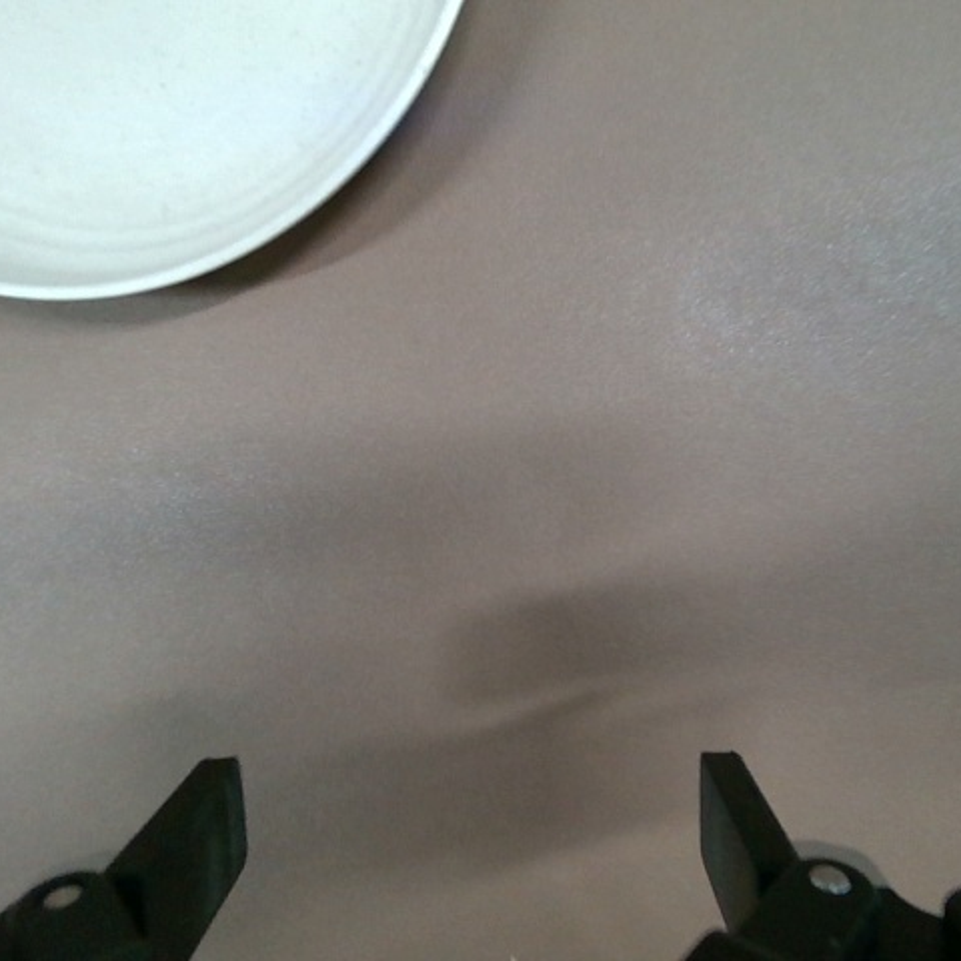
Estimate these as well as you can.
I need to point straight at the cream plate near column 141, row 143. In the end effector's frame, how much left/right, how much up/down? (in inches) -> 3.3 in left; 5.5 in up
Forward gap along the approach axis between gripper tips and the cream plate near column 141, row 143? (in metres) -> about 0.043 m
